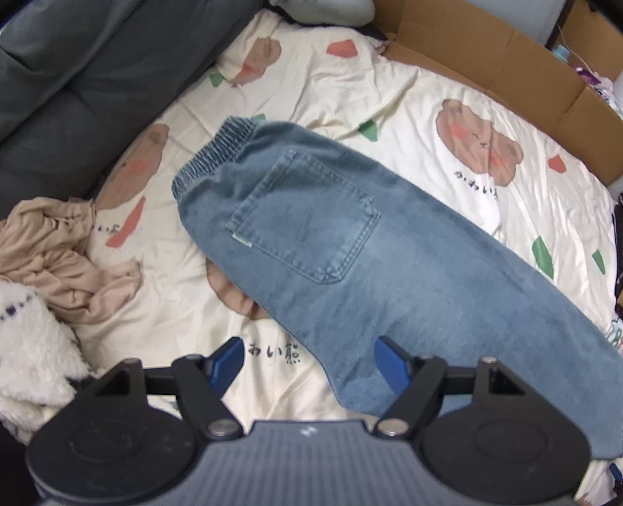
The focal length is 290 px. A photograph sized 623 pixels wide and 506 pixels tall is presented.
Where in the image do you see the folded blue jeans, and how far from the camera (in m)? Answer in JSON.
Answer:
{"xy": [351, 249], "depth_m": 0.337}

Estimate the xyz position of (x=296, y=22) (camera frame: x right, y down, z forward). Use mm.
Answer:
(-31, -525, 458)

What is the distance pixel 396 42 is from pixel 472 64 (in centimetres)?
21.6

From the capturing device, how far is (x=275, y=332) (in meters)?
0.313

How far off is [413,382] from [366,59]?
1.979ft

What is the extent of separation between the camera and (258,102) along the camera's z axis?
0.433m

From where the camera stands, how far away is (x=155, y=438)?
0.047 metres

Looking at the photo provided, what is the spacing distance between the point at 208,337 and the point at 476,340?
0.317 meters

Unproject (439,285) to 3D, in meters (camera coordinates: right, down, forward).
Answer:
(0.156, 0.026, 0.323)

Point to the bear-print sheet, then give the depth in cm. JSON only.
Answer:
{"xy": [428, 90], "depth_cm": 47.2}

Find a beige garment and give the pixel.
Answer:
(58, 257)

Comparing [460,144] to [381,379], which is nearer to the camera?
[381,379]

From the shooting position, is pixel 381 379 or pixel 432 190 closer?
pixel 381 379

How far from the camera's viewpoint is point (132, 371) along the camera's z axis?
0.248 feet

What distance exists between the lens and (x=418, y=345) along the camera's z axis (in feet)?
0.980

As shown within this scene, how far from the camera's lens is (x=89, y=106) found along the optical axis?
306 millimetres

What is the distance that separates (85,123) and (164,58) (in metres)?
0.182

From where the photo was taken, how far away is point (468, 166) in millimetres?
407

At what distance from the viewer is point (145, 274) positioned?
0.330 m
